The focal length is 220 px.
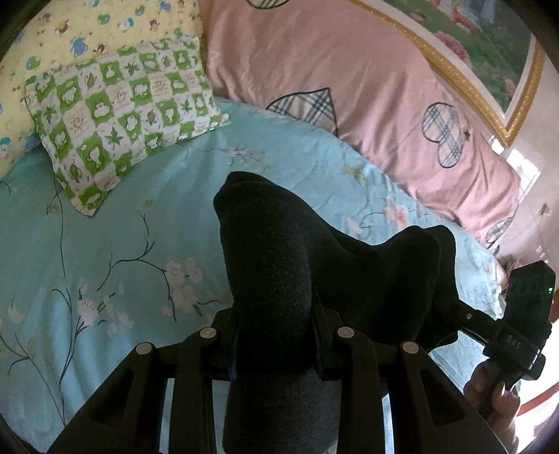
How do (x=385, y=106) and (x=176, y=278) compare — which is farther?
(x=385, y=106)

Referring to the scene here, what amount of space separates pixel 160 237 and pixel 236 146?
9.24 inches

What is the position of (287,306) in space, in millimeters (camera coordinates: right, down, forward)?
(3, 33, 88)

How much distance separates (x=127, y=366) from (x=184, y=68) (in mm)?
423

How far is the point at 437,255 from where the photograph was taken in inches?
6.24

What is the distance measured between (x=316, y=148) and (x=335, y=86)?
0.514ft

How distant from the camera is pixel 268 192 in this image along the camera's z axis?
12.4cm

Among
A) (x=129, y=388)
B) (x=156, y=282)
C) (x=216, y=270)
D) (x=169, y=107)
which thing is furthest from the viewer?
(x=169, y=107)

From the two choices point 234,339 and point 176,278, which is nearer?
point 234,339

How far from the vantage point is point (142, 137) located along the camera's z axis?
0.837 feet

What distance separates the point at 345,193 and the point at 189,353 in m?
0.402

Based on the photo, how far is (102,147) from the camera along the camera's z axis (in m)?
0.195

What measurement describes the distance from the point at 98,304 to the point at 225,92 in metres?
0.486

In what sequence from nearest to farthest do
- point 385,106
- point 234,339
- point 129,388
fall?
1. point 129,388
2. point 234,339
3. point 385,106

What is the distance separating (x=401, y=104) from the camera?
391 mm

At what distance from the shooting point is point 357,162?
0.478 m

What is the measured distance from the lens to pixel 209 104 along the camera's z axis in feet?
1.159

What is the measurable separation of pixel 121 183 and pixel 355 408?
32.4 centimetres

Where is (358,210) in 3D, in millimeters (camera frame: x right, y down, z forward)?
(152, -33, 402)

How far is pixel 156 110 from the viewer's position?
0.258 m

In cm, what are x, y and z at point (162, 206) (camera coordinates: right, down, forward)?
(-14.4, -2.7, 24.0)

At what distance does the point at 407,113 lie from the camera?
403mm

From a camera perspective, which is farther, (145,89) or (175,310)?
(145,89)
